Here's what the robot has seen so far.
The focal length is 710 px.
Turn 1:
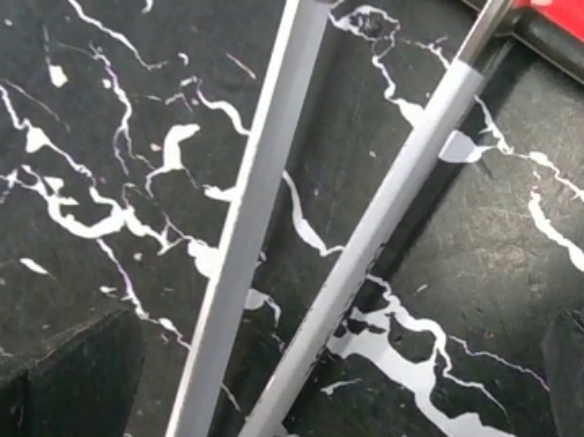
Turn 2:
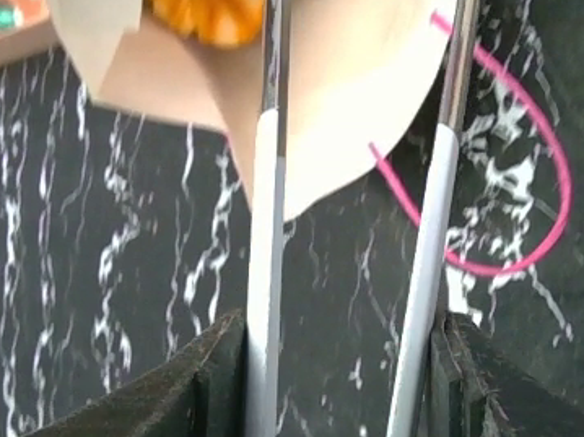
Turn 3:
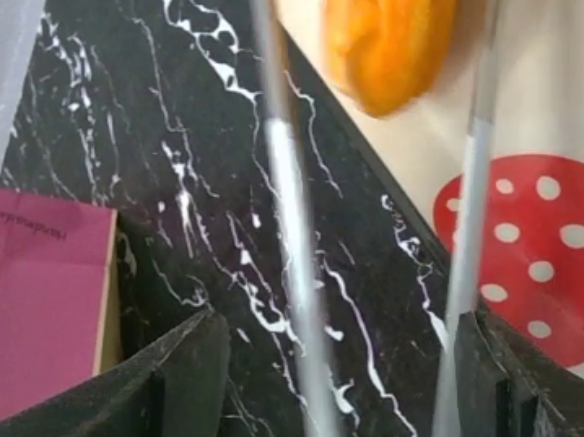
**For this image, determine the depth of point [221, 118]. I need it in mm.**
345 mm

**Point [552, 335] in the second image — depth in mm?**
343 mm

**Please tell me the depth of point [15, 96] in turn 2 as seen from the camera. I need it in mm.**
724 mm

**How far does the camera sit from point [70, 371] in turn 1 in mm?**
118 mm

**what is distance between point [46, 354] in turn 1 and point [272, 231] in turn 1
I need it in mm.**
88 mm

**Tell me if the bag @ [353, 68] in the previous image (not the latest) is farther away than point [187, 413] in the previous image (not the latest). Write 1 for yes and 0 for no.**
1

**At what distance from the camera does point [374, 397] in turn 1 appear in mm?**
185 mm

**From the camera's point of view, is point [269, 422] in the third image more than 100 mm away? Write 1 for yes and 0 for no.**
1

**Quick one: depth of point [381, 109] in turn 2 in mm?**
357 mm

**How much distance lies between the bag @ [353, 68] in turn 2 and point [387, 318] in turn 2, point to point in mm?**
144 mm

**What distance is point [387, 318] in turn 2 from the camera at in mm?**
410 mm

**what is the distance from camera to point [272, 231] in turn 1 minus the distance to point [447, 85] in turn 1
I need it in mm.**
46 mm

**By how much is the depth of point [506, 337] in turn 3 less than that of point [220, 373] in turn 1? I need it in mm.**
77 mm

